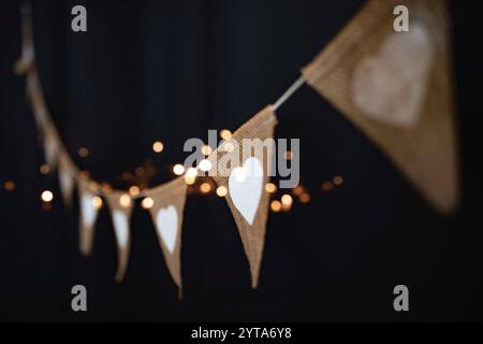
longest side of the triangular fabric flag at (x=248, y=184) ... 0.154 m
